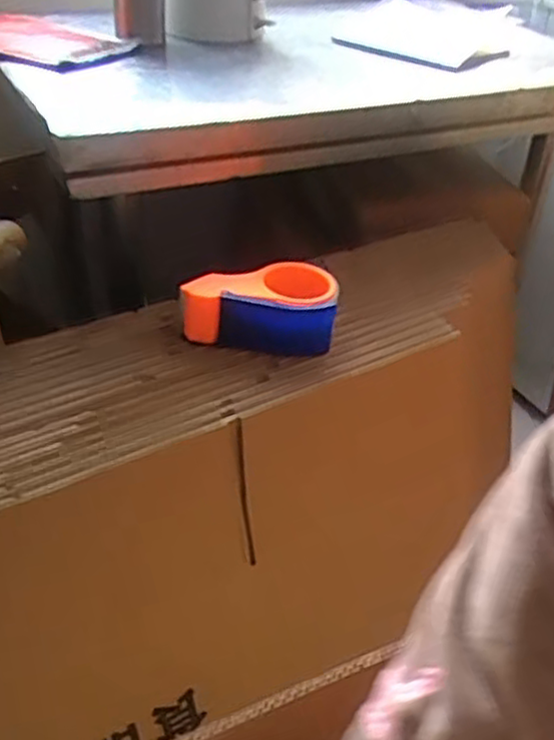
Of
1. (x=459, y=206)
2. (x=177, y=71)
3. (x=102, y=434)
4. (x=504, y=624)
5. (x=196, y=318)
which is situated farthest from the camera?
(x=459, y=206)

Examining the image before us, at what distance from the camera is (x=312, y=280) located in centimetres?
78.0

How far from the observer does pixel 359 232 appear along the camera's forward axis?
106.1cm

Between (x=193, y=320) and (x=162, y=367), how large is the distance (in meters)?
0.056

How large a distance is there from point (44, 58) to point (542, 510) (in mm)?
768

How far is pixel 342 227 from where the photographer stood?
1041 mm

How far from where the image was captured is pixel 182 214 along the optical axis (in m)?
0.832

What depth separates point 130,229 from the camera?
81.0 centimetres

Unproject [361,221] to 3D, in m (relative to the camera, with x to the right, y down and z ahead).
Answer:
(0.121, -0.213, 1.050)

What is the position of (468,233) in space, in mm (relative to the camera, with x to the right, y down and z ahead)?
(305, -218, 1163)

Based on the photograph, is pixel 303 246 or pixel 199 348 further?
pixel 303 246

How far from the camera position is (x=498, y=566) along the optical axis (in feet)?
0.967

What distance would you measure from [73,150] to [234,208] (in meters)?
0.252

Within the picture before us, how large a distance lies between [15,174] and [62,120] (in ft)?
0.992

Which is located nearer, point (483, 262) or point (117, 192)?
point (117, 192)

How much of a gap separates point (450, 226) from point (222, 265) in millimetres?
392

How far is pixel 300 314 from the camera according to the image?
29.73 inches

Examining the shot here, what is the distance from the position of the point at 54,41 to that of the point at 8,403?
0.455 meters

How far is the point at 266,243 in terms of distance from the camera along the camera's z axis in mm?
987

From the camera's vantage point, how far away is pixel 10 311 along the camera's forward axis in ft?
2.686

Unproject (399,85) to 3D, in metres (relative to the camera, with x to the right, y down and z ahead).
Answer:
(0.212, -0.493, 1.279)

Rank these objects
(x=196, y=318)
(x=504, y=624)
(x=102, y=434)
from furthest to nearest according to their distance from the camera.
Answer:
(x=196, y=318), (x=102, y=434), (x=504, y=624)

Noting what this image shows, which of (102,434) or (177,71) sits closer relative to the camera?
(102,434)
